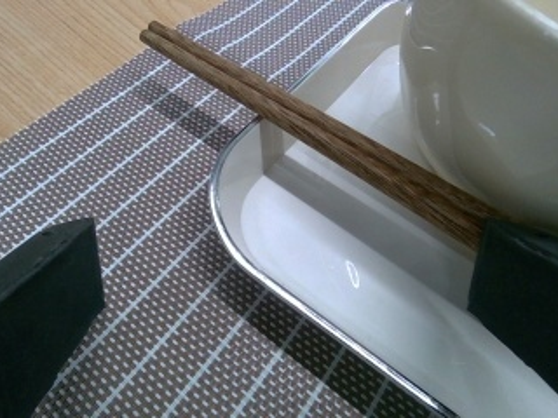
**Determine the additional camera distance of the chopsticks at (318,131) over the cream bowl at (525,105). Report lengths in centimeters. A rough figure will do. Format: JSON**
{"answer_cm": 3}

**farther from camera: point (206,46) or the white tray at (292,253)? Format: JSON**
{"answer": "point (206,46)"}

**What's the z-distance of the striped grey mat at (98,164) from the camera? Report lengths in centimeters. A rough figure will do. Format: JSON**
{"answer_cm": 12}

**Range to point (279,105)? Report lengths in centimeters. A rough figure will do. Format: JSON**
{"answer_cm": 11}

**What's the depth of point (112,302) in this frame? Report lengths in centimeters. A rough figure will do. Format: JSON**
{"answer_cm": 10}

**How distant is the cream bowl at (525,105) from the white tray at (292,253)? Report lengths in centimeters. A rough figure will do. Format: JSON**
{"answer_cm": 7}

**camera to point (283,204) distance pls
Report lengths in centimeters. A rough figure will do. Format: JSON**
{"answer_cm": 12}

